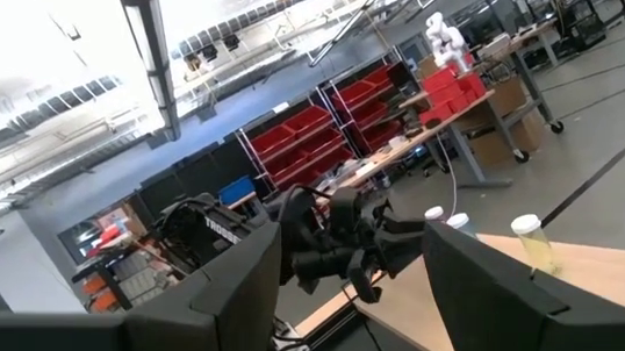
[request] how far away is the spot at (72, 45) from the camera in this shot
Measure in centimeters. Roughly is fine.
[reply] 324 centimeters
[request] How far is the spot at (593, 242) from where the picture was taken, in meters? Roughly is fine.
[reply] 1.92 meters
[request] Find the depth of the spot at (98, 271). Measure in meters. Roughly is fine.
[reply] 2.42 meters
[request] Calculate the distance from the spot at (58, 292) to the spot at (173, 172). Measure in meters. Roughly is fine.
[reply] 1.77 meters
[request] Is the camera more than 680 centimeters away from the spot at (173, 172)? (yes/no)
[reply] no
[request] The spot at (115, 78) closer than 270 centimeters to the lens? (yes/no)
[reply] no
